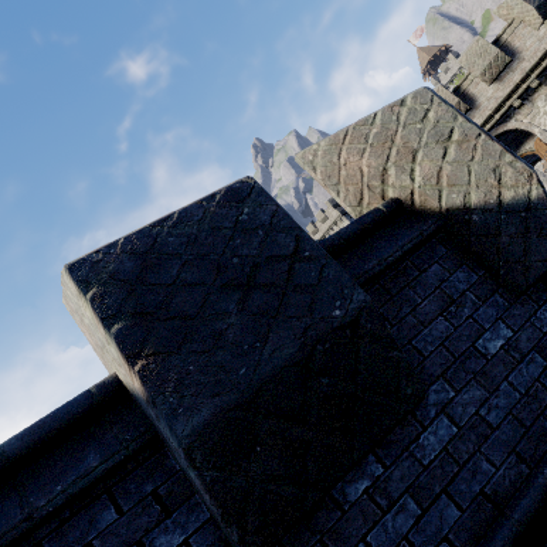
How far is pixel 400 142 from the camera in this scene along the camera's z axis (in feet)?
12.9

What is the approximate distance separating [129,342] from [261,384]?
0.71 metres

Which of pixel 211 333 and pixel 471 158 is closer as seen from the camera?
pixel 211 333

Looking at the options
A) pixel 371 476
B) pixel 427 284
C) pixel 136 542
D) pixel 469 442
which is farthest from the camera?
pixel 427 284

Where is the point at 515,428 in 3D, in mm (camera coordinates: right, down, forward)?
(1585, 1013, 3005)

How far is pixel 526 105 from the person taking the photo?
2043 cm

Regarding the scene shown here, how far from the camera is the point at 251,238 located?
279cm

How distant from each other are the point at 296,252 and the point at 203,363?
2.95 ft

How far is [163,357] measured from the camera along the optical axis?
7.60 feet

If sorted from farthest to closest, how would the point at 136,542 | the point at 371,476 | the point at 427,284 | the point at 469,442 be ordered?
the point at 427,284 > the point at 469,442 > the point at 371,476 > the point at 136,542

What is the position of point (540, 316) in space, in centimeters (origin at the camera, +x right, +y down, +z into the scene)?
(206, 33, 351)

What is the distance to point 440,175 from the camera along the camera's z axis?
3.80 meters

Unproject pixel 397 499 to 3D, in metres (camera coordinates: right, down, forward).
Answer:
(0.72, 1.30, 2.66)

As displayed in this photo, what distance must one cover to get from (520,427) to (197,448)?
217cm

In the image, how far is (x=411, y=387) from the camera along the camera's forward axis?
2.69 m

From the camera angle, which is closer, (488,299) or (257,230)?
(257,230)

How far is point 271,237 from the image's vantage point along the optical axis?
9.25ft

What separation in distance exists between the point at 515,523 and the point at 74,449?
8.31ft

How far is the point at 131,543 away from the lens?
2.34 m

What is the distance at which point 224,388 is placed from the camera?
229 centimetres

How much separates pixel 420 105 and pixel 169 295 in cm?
278

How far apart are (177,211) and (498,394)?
96.8 inches

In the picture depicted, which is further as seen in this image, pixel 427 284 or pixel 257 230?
pixel 427 284
